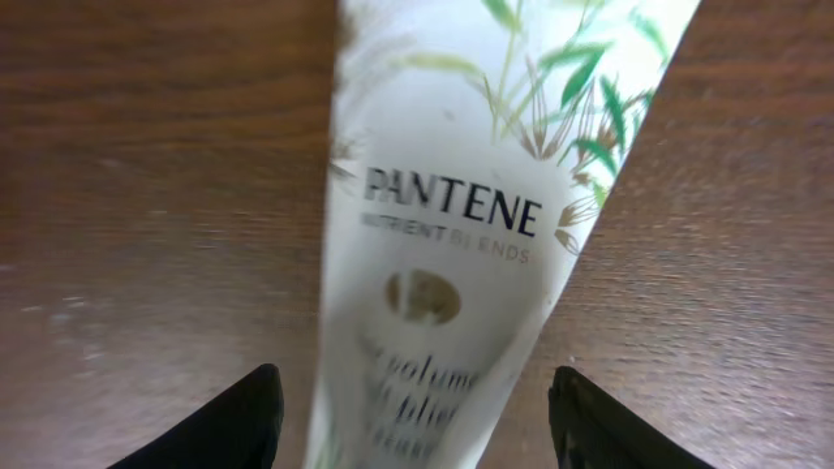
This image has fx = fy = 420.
1. Relative to the gripper, how far over to the left or right is the packet?
Right 0.5 cm
2. Quick one: in the hand's frame, is the packet up or down from the tool line, and how far?
Up 5.0 cm
